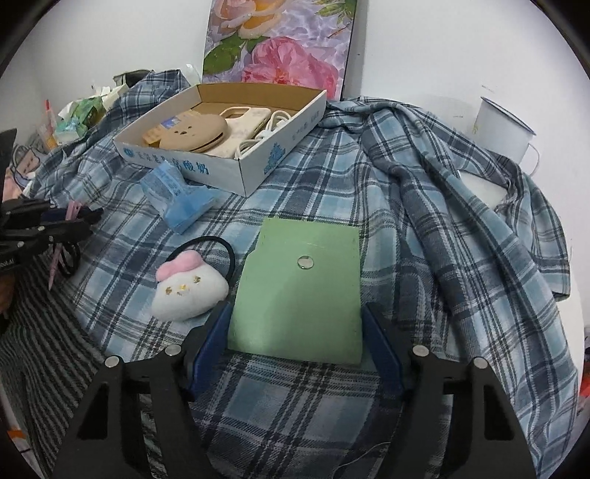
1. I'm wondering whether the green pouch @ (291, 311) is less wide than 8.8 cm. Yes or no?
Yes
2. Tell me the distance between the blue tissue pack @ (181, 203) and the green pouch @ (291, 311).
Approximately 10.8 cm.
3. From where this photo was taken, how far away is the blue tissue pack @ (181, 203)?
14.7 cm from the camera.
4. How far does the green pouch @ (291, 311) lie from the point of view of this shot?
Around 11.5 cm.
